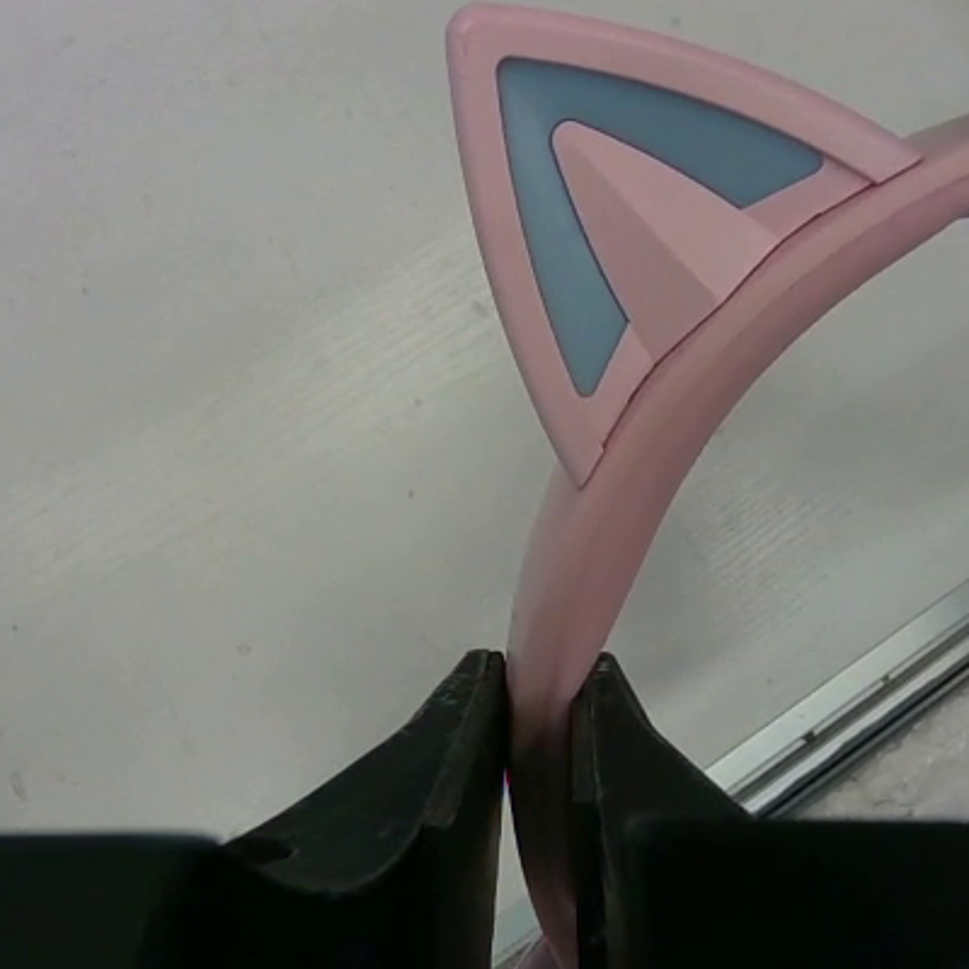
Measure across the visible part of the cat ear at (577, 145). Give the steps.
Actual span ≈ 4.0 cm
Opposite edges: (455, 19), (725, 297)
Apparent span = √((725 − 455)² + (297 − 19)²) = 388 px
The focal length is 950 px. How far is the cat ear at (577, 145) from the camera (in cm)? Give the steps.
Depth = focal length × actual span / apparent span = 950 × 4.0 / 388 = 9.8 cm
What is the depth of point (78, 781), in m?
0.348
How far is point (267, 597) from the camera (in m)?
0.360
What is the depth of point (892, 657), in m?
0.413
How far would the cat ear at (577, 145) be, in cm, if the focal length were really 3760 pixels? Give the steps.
Depth = focal length × actual span / apparent span = 3760 × 4.0 / 388 = 38.8 cm
